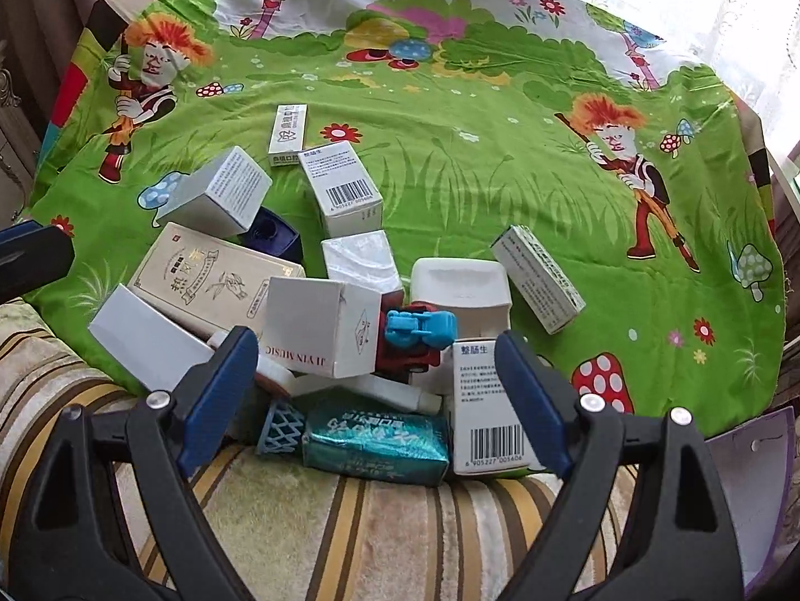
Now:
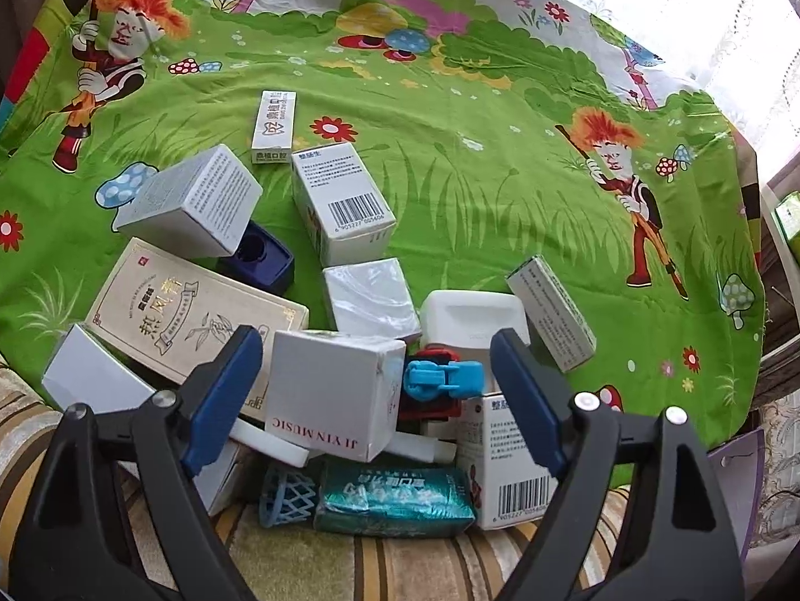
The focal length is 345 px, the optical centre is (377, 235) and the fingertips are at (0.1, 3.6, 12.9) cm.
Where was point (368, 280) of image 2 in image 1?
[358, 248]
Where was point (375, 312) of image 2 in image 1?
[362, 273]
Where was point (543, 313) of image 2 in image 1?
[525, 277]
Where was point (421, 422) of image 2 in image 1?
[405, 372]
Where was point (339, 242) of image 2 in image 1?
[334, 219]
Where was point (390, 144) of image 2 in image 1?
[391, 142]
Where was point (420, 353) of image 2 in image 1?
[403, 308]
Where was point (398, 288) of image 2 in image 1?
[383, 254]
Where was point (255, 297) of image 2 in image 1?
[261, 259]
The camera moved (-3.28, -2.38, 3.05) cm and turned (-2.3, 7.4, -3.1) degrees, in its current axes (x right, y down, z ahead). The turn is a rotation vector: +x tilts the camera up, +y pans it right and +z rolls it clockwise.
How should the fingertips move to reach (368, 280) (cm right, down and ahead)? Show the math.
Match in image 1: (358, 248)
Lens distortion: small
Corrected for the turn = (358, 248) rotated by (2.3, -7.4, 3.1) degrees = (312, 232)
Disparity in x = 312 - 368 = -56 px
Pixels from centre = 312 - 377 = -65 px
Depth = (focal length · move right - pixels from centre · move ahead) / disparity = (345 · (-3.28) - (-65) · 3.05) / (-56) = (-1131.6 - (-198.25)) / (-56) = -933.35 / (-56) = 16.7 cm
Right of the camera = (x - centre x) · depth / focal length = (368 - 377) · 16.7 / 345 = -0.4 cm
Down from the camera = (y - centre y) · depth / focal length = (280 - 235) · 16.7 / 345 = 2.2 cm
Offset = (right, down, depth) - fingertips = (-0.4, 2.2, 16.7) - (0.1, 3.6, 12.9) = (-0.5, -1.4, 3.8) cm
Is that point where the fingertips would close? no
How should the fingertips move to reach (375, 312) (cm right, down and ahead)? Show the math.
Match in image 1: (362, 273)
Lens distortion: small
Corrected for the turn = (362, 273) rotated by (2.3, -7.4, 3.1) degrees = (315, 257)
Disparity in x = 315 - 375 = -60 px
Pixels from centre = 315 - 377 = -62 px
Depth = (focal length · move right - pixels from centre · move ahead) / disparity = (345 · (-3.28) - (-62) · 3.05) / (-60) = (-1131.6 - (-189.1)) / (-60) = -942.5 / (-60) = 15.7 cm
Right of the camera = (x - centre x) · depth / focal length = (375 - 377) · 15.7 / 345 = -0.1 cm
Down from the camera = (y - centre y) · depth / focal length = (312 - 235) · 15.7 / 345 = 3.5 cm
Offset = (right, down, depth) - fingertips = (-0.1, 3.5, 15.7) - (0.1, 3.6, 12.9) = (-0.2, -0.1, 2.8) cm
Is that point where the fingertips would close? no
